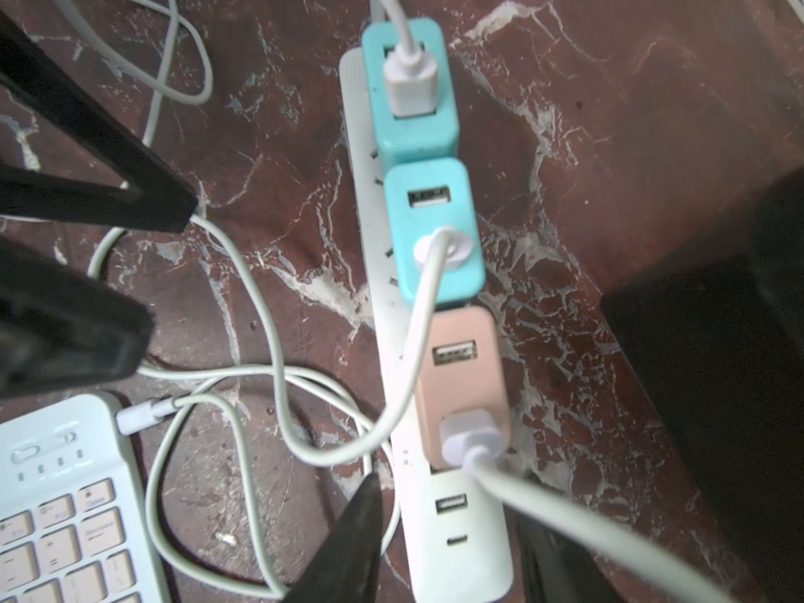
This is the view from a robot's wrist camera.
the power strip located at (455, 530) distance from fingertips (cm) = 5
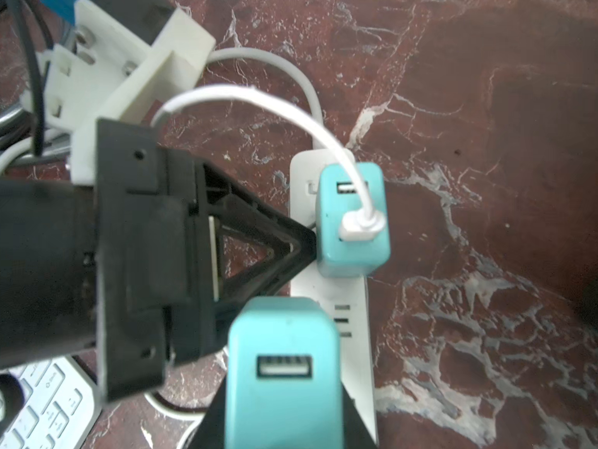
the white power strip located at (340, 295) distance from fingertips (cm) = 6
